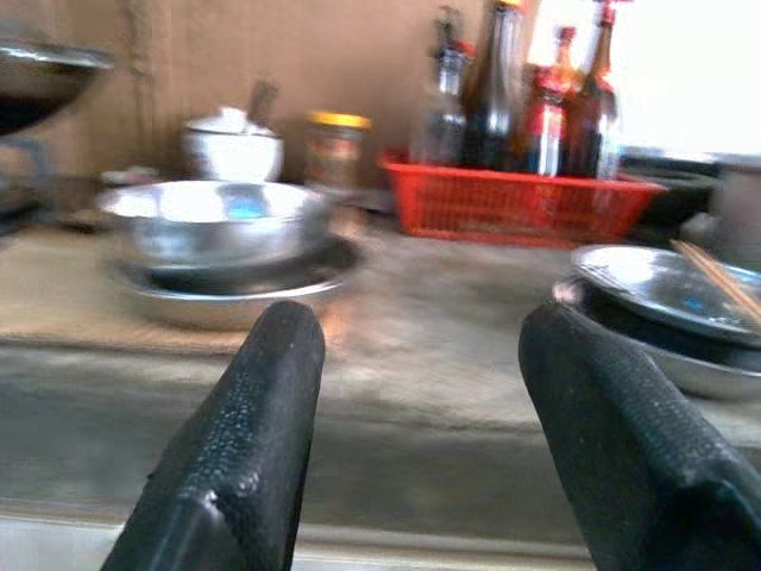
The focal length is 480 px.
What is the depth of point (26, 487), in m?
0.254
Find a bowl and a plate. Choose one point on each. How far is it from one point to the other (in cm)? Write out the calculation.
Bowl: pixel (188, 228), depth ≈ 25.8 cm
Plate: pixel (651, 280), depth ≈ 35.5 cm
Offset in the image plane ≈ 30.4 cm
Depth offset = 35.5 − 25.8 = 9.7 cm
Distance = √(offset in the image plane² + depth offset²) = √(30.4² + 9.7²) = 31.9 cm
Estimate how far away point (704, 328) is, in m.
0.259
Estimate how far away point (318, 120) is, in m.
0.647
